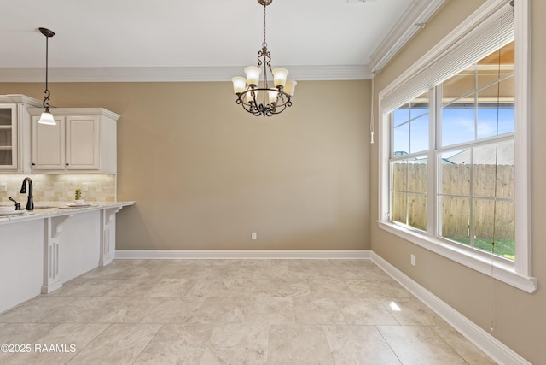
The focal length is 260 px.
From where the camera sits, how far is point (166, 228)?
4.23 m

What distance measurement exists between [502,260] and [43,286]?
14.2 ft

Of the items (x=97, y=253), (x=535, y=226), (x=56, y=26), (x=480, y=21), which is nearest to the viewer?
(x=535, y=226)

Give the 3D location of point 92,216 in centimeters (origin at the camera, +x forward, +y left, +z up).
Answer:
(376, 257, -49)

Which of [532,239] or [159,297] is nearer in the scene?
[532,239]

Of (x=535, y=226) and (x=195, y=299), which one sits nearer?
(x=535, y=226)

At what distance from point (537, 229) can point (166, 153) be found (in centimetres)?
428

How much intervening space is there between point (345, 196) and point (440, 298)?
202cm

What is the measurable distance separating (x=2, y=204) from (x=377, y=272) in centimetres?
563

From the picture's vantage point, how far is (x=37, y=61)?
12.8 feet

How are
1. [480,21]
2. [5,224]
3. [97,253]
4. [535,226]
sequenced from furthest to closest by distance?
[97,253] → [5,224] → [480,21] → [535,226]

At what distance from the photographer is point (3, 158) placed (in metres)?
3.76

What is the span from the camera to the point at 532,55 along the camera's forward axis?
61.2 inches

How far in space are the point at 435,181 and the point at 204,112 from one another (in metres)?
3.35

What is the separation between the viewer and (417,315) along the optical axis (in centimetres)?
241

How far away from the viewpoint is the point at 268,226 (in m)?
4.23

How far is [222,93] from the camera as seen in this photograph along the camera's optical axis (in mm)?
4227

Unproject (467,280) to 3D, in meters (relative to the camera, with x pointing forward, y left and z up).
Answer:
(2.10, -1.55, -0.78)

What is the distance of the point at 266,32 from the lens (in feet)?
10.4

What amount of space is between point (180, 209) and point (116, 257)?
127cm

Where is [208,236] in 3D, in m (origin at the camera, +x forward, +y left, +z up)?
(4.23, 1.03, -0.86)

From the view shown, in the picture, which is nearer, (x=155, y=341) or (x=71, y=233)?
(x=155, y=341)

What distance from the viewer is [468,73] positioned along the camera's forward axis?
7.36 ft
